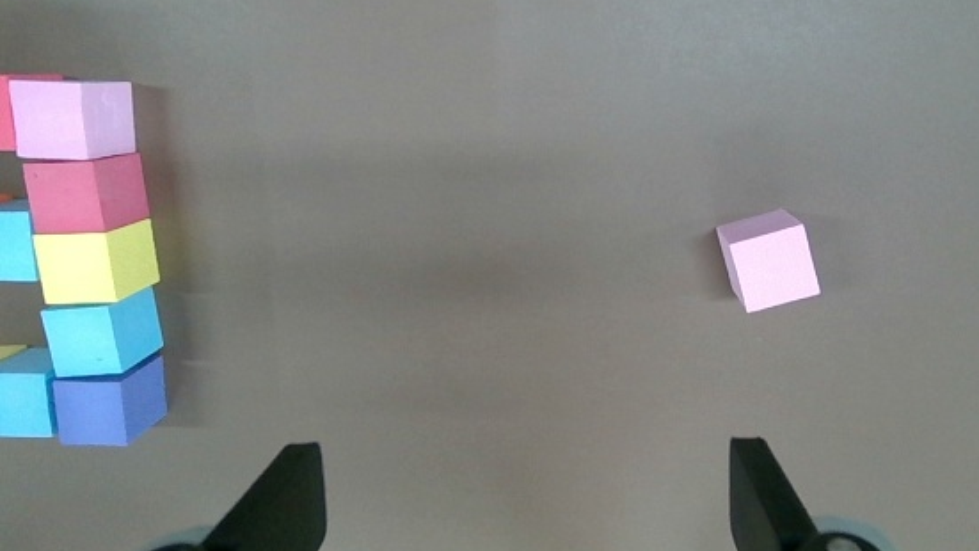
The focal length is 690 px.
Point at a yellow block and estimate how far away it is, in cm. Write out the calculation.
Pixel: (100, 265)
Edge pixels: (92, 234), (102, 302)
Size in pixels = √((102 − 92)² + (302 − 234)²) = 69 px
Real size ≈ 5.8 cm
Distance from the camera = focal length × real size ÷ size in pixels = 690 × 5.8 ÷ 69 = 58.0 cm
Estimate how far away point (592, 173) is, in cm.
59.8
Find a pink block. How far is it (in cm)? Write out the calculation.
Pixel: (768, 256)
Edge pixels: (757, 217), (780, 303)
Size in pixels = √((780 − 757)² + (303 − 217)²) = 89 px
Real size ≈ 7.2 cm
Distance from the camera = focal length × real size ÷ size in pixels = 690 × 7.2 ÷ 89 = 55.8 cm
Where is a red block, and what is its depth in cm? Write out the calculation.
Pixel: (77, 198)
Edge pixels: (83, 160), (90, 232)
Size in pixels = √((90 − 83)² + (232 − 160)²) = 72 px
Real size ≈ 6.0 cm
Distance from the camera = focal length × real size ÷ size in pixels = 690 × 6.0 ÷ 72 = 57.5 cm
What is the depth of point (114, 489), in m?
0.68
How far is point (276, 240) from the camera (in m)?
0.62
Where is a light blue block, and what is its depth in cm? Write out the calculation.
Pixel: (93, 340)
Edge pixels: (98, 307), (111, 373)
Size in pixels = √((111 − 98)² + (373 − 307)²) = 67 px
Real size ≈ 5.9 cm
Distance from the camera = focal length × real size ÷ size in pixels = 690 × 5.9 ÷ 67 = 60.8 cm
